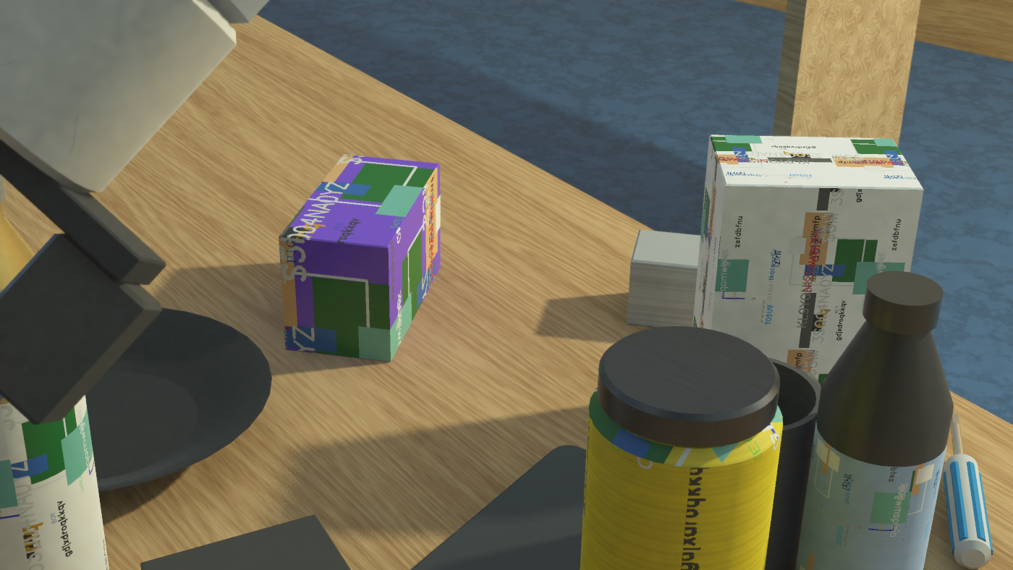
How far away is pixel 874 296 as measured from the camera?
0.57 meters

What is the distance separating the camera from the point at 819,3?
2.21 metres

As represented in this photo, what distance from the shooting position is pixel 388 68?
3.33m

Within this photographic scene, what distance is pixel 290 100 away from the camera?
1.23 metres

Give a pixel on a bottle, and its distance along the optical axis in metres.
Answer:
[880, 436], 0.581 metres

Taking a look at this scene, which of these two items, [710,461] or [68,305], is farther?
[710,461]

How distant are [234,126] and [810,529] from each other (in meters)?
0.69

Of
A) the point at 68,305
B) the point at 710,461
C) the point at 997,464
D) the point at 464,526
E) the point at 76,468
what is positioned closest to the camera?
the point at 68,305

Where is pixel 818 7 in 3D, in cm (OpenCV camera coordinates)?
(48.0, -42.6, 221.8)

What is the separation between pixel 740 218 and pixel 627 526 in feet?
0.69

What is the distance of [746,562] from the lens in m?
0.56

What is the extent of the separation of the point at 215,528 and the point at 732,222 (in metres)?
0.29

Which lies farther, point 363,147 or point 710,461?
point 363,147

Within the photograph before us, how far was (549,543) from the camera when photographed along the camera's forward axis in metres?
0.69

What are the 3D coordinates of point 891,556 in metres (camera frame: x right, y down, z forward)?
(0.162, 0.114, 0.608)

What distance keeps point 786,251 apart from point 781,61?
1.62 meters

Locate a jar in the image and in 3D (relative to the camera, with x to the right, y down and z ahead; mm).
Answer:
[681,453], at (64, 62, 529)

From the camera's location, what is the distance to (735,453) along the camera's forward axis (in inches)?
20.92

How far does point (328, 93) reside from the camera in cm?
124.7
